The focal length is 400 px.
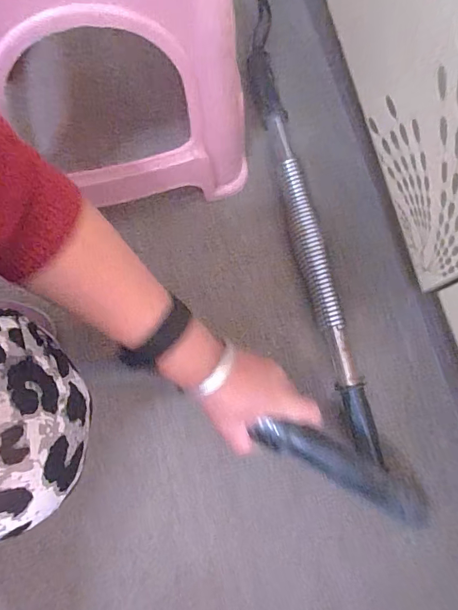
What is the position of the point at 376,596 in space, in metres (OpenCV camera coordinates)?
(0.172, 0.341, 0.456)

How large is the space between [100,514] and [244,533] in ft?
0.566

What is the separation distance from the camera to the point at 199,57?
1.196ft

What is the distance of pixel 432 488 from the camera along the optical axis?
0.493 meters

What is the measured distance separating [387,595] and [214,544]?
210 mm

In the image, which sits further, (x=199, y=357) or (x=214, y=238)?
(x=214, y=238)

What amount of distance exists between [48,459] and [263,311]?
0.374 meters

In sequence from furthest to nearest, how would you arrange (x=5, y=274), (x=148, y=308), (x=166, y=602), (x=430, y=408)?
(x=430, y=408) > (x=166, y=602) > (x=148, y=308) > (x=5, y=274)

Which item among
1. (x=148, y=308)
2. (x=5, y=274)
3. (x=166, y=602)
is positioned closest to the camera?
(x=5, y=274)

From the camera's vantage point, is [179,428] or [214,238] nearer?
[179,428]

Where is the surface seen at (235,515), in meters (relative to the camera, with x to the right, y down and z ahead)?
(0.007, 0.254, 0.469)

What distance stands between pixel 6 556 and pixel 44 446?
368 millimetres

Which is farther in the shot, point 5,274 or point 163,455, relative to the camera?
point 163,455

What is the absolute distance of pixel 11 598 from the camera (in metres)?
0.439

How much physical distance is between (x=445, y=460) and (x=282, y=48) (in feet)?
2.027

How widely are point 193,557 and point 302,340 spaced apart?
0.970 ft

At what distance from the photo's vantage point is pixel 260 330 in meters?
0.529

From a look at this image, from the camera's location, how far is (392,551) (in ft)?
1.528

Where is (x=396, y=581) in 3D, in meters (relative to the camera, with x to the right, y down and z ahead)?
(0.197, 0.326, 0.459)

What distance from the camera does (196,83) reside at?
38.9 cm

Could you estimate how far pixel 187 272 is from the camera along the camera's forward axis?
0.544 meters

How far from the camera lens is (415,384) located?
0.511 m

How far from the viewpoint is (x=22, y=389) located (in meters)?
0.198
